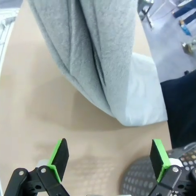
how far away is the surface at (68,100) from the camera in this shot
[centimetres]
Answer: 43.3 cm
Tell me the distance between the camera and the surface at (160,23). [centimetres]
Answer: 219.6 cm
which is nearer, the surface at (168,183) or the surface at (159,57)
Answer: The surface at (168,183)
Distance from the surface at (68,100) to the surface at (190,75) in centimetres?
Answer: 46.1 cm
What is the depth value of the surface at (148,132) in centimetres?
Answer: 48.7 cm
